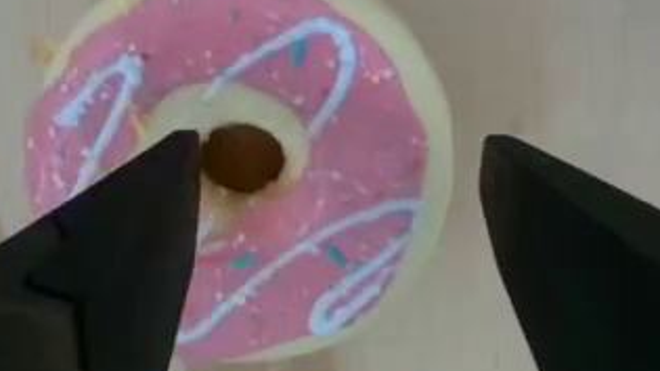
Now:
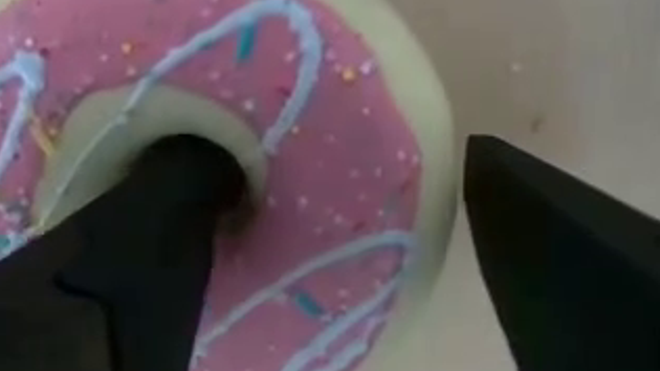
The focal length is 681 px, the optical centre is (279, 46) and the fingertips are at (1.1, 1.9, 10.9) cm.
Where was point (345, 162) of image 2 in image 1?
[370, 145]
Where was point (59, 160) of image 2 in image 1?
[147, 139]
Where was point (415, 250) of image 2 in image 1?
[422, 215]
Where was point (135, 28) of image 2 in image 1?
[215, 39]
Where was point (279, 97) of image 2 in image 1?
[322, 94]
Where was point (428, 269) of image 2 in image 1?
[431, 230]
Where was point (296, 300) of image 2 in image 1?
[327, 252]
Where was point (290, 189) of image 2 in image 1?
[326, 165]
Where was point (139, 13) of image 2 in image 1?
[219, 28]
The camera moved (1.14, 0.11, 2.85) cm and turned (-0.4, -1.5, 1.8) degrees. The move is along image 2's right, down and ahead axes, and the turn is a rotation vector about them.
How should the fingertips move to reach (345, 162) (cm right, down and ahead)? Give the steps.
Same point in image 1: (370, 145)
Lens distortion: small
Corrected for the turn = (370, 145) rotated by (0.4, 1.5, -1.8) degrees = (391, 137)
Shift in x = 391 - 345 = 46 px
Pixels from centre = 391 - 279 = 112 px
Depth = (focal length * move right - pixels from centre * move ahead) / shift = (681 * 1.14 - 112 * 2.85) / 46 = (776.34 - 319.2) / 46 = 457.14 / 46 = 9.9 cm
Right of the camera = (x - centre x) * depth / focal length = (345 - 279) * 9.9 / 681 = 1.0 cm
Down from the camera = (y - centre y) * depth / focal length = (162 - 46) * 9.9 / 681 = 1.7 cm
From the fingertips = (right, down, depth) - fingertips = (1.0, 1.7, 9.9) - (1.1, 1.9, 10.9) = (-0.1, -0.2, -1.0) cm
Would closing now pinch that exact spot? yes
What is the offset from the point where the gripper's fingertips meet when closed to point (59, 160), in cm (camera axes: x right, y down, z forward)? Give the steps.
Same point in image 1: (147, 139)
Lens distortion: small
Corrected for the turn = (147, 139) rotated by (0.4, 1.5, -1.8) degrees = (168, 138)
Shift in x = 168 - 59 = 109 px
Pixels from centre = 168 - 279 = -111 px
Depth = (focal length * move right - pixels from centre * move ahead) / shift = (681 * 1.14 - (-111) * 2.85) / 109 = (776.34 - (-316.35)) / 109 = 1092.69 / 109 = 10.0 cm
Right of the camera = (x - centre x) * depth / focal length = (59 - 279) * 10.0 / 681 = -3.2 cm
Down from the camera = (y - centre y) * depth / focal length = (160 - 46) * 10.0 / 681 = 1.7 cm
From the fingertips = (right, down, depth) - fingertips = (-3.2, 1.7, 10.0) - (1.1, 1.9, 10.9) = (-4.3, -0.2, -0.9) cm
Would closing now pinch that exact spot? maybe
